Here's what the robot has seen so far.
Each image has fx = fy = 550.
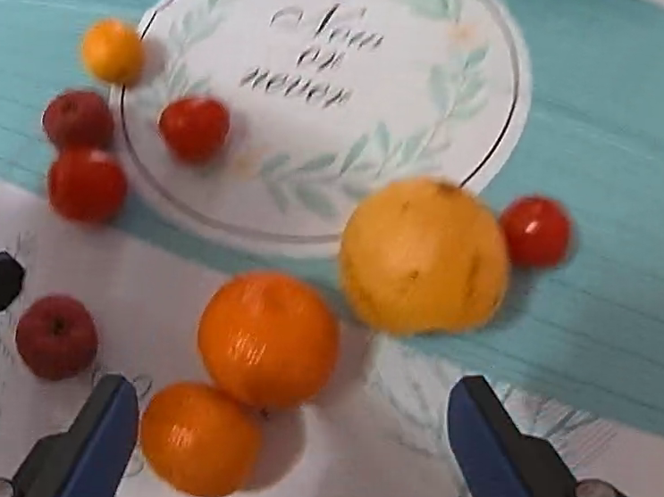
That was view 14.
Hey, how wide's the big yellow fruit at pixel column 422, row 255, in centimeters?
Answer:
5.1 centimeters, roughly.
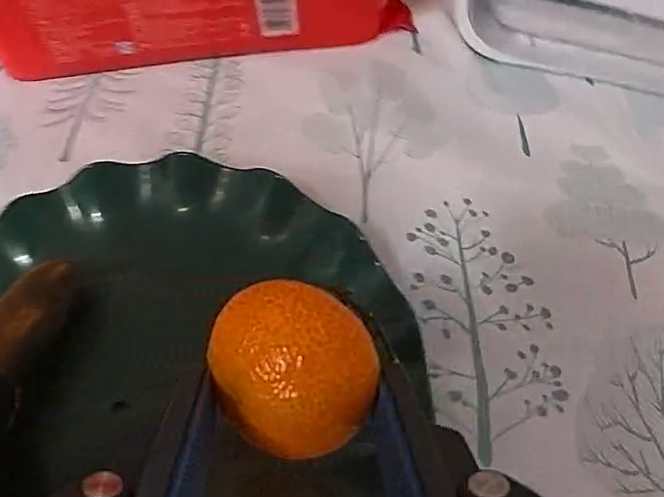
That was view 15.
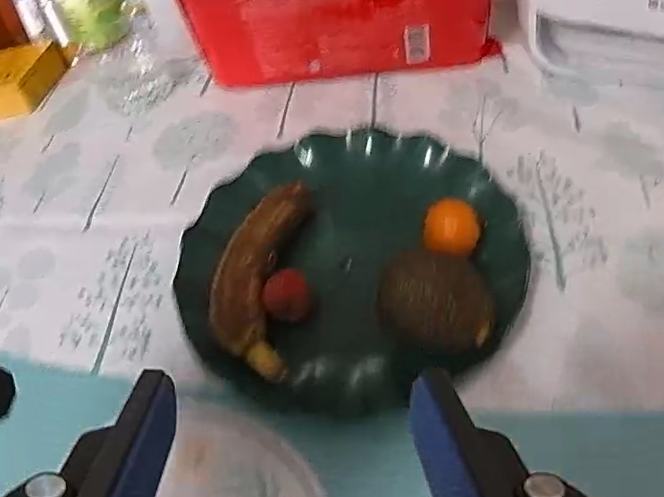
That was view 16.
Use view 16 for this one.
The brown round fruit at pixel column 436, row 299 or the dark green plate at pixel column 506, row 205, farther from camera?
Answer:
The dark green plate.
